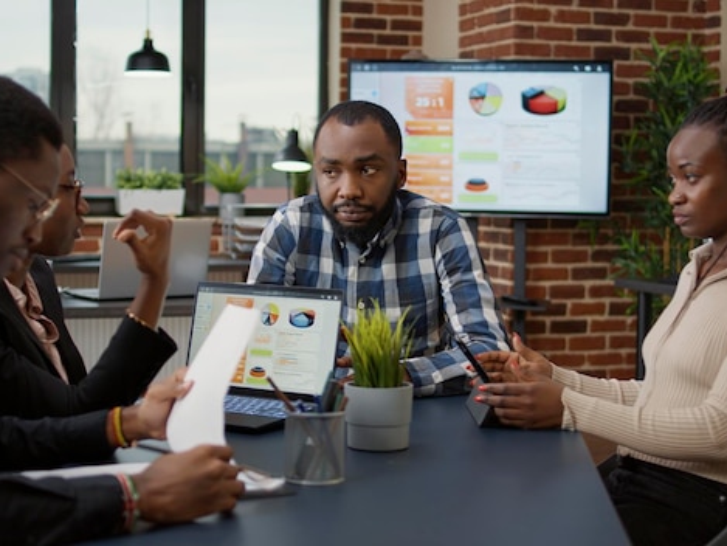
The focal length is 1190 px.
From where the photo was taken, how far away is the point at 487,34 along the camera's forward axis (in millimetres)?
6102

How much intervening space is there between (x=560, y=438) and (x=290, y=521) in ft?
2.30

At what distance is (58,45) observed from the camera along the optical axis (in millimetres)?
6778

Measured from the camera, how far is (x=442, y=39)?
682 centimetres

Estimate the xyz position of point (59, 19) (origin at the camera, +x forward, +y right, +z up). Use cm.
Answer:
(678, -174, 146)

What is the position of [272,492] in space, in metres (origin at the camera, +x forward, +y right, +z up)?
(1.64, -0.13, -0.30)

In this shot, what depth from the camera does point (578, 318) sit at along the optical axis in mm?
6019

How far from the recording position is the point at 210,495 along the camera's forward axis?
148 centimetres

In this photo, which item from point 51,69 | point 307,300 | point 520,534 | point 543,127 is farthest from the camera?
point 51,69

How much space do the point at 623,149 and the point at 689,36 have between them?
2.32ft

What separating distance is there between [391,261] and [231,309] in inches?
44.9

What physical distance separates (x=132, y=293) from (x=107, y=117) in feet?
9.12

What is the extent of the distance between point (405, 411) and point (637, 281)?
333 cm

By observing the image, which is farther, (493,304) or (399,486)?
(493,304)

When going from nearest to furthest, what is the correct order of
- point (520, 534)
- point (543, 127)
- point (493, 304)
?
point (520, 534)
point (493, 304)
point (543, 127)

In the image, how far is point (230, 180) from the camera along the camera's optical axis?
22.8ft

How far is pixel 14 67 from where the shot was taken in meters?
6.76

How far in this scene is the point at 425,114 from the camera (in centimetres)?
581

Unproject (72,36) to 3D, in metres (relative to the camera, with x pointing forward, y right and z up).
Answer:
(6.81, -1.68, 1.36)

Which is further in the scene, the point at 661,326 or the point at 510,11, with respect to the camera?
the point at 510,11

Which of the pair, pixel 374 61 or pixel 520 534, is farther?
pixel 374 61

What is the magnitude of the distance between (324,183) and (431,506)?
1.22m

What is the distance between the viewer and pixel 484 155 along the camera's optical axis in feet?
18.9
